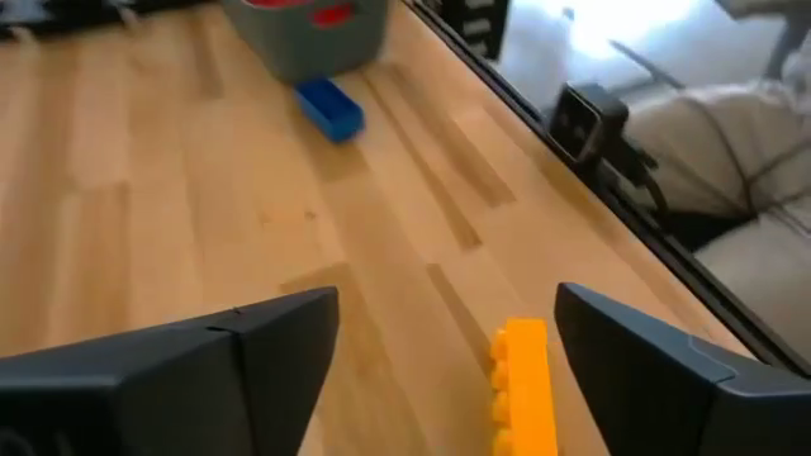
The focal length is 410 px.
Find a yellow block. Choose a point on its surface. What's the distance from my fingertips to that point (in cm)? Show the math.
Where the fingertips would meet: pixel (447, 303), depth ≈ 11.0 cm
Yellow block: pixel (526, 399), depth ≈ 18.1 cm
Ahead = object depth − fingertip depth = 18.1 − 11.0 = 7.1 cm
Right of the fingertips ≈ 4.2 cm
Down from the fingertips ≈ 5.6 cm
Straight-line distance = √(ahead² + right² + down²) = √(7.1² + 4.2² + 5.6²) = 10.0 cm
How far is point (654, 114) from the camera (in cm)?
64.9
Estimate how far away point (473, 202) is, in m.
0.30
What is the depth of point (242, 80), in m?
0.40
